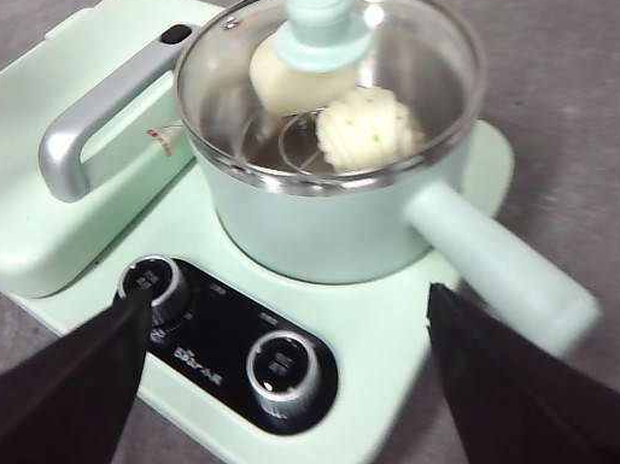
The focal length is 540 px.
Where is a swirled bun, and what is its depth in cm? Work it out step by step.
Position in the image: (370, 130)
Endpoints: (324, 155), (406, 107)
Apparent span = √((406 - 324)² + (155 - 107)²) = 95 px
Real span ≈ 5.1 cm
Depth = focal length × real span / apparent span = 540 × 5.1 / 95 = 29.0 cm
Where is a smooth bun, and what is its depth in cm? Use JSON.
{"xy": [284, 80], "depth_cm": 32.3}
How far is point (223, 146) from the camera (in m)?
0.302
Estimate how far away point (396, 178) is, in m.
0.237
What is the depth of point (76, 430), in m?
0.088
